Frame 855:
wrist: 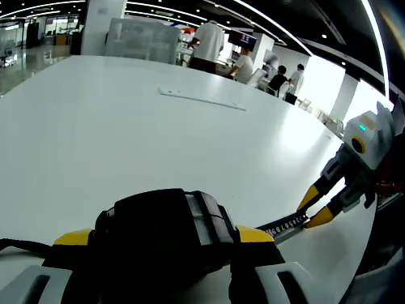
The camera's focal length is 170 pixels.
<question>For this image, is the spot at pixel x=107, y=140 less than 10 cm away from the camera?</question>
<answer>No.</answer>
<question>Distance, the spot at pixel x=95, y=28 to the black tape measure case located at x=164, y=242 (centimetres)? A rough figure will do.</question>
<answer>About 498 cm.</answer>
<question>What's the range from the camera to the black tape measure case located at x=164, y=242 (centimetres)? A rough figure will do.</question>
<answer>About 6 cm.</answer>
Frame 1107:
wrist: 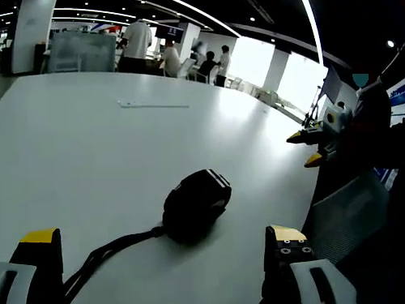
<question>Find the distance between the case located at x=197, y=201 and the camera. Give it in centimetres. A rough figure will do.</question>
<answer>About 19 cm.</answer>
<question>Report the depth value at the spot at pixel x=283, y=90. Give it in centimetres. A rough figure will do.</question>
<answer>About 515 cm.</answer>
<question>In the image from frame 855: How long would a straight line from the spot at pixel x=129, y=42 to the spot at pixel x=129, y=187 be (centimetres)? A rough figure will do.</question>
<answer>About 104 cm.</answer>
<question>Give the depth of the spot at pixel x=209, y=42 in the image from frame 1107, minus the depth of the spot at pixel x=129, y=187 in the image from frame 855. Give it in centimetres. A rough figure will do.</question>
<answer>583 cm.</answer>
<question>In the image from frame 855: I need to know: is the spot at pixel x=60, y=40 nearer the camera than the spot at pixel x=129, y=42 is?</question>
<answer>No.</answer>
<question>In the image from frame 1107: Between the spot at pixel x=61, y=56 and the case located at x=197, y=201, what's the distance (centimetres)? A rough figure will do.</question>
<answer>About 115 cm.</answer>
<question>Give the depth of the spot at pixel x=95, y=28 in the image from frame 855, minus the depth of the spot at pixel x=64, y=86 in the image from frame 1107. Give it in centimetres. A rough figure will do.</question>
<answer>241 cm.</answer>
